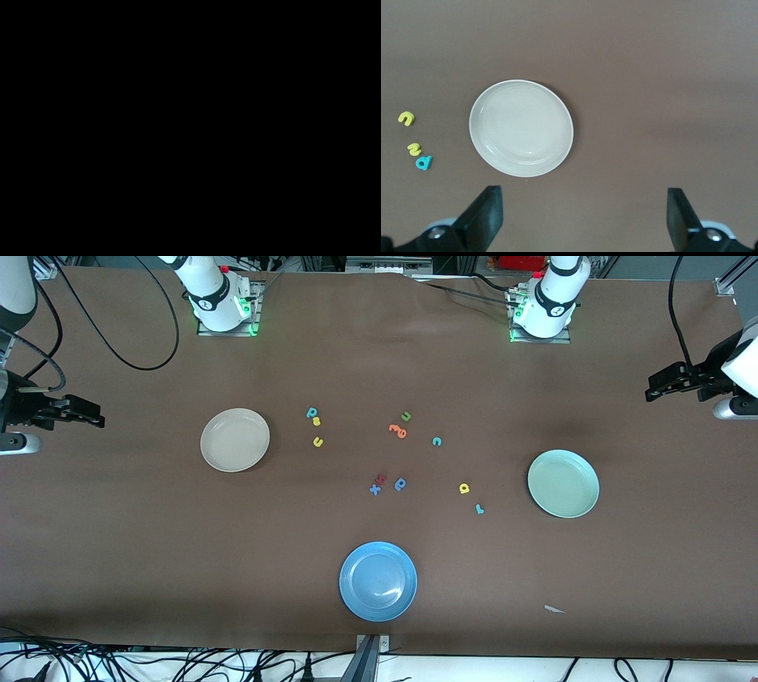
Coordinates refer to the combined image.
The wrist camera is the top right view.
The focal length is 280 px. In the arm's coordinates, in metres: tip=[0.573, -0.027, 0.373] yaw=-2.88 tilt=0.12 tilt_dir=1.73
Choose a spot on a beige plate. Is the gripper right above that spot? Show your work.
Beige plate: pixel (520, 127)
Going straight down, the gripper lands at: (600, 76)
Offset right in the picture ≈ -0.157 m
Offset up in the picture ≈ -0.100 m
Picture right, in the arm's axes = (cos(yaw), sin(yaw)) = (cos(-2.88), sin(-2.88)) = (-0.966, -0.259)
Picture up, in the arm's axes = (-sin(yaw), cos(yaw)) = (0.259, -0.966)
Move = offset right × picture right + offset up × picture up = -0.157 × (-0.966, -0.259) + (-0.100) × (0.259, -0.966) = (0.126, 0.137) m
Target = tip + move = (0.573, -0.027) + (0.126, 0.137) = (0.699, 0.110) m
Length of the move = √(0.126² + 0.137²) = 0.186 m
Lined up (within 0.02 m)? 0.186 ≥ 0.02, so no
